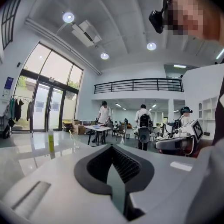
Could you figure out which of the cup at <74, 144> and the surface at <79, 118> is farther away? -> surface at <79, 118>
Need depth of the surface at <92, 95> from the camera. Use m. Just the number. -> 4.89
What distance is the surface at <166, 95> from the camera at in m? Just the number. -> 2.98
